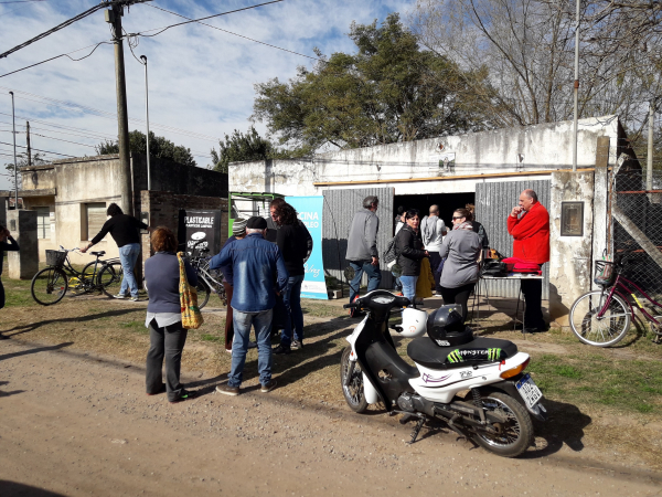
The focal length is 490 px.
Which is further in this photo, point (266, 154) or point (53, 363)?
point (266, 154)

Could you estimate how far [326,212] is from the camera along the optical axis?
13.0 meters

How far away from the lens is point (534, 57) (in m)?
18.2

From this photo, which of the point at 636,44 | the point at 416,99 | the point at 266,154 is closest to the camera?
the point at 636,44

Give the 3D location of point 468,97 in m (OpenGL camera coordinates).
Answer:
(5.72, 6.27, -20.34)

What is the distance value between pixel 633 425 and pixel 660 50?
7.65 meters

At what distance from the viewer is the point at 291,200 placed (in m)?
10.6

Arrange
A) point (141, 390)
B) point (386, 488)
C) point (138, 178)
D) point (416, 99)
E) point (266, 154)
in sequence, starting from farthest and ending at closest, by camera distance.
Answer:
point (266, 154)
point (416, 99)
point (138, 178)
point (141, 390)
point (386, 488)

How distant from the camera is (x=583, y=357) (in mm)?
5898

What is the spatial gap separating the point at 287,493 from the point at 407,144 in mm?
9879

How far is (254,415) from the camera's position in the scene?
14.9 ft

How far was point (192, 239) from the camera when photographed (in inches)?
467

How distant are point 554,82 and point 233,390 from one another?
18.1 m

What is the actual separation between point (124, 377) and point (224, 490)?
2917 millimetres

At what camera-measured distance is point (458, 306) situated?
3898 millimetres

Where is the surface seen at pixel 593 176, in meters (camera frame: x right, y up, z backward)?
(3.66, 1.01, -6.83)

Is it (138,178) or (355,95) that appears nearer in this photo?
(138,178)

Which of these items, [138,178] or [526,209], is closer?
[526,209]

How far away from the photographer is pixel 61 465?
3604mm

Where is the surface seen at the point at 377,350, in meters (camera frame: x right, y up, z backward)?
(0.41, -0.89, -4.26)

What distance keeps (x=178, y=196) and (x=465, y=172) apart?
7678mm

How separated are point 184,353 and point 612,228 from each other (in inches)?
239

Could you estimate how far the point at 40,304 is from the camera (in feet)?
31.7
